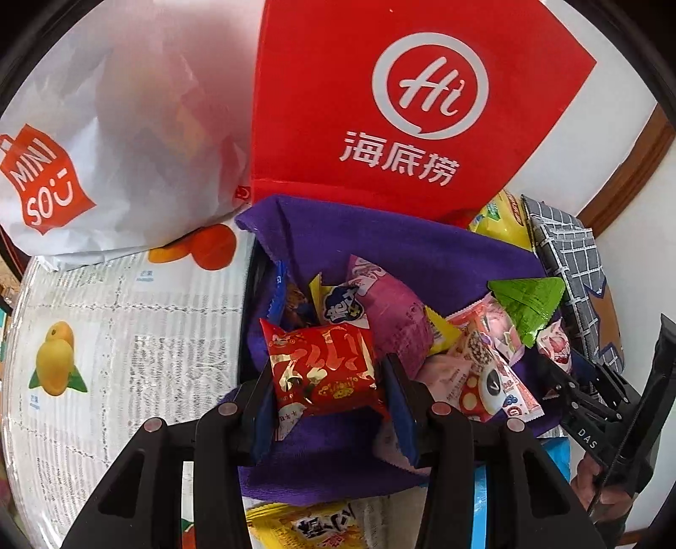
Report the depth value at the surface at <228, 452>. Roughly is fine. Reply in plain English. It's roughly 6 centimeters from the lens.
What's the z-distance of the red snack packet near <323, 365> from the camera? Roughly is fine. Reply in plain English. 10 centimeters, roughly.
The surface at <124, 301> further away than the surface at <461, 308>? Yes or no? no
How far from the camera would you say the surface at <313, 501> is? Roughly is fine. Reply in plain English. Roughly 10 centimeters.
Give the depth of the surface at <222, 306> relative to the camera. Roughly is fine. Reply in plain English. Close to 18 centimeters.
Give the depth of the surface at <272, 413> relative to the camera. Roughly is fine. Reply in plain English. I'd estimate 9 centimeters.
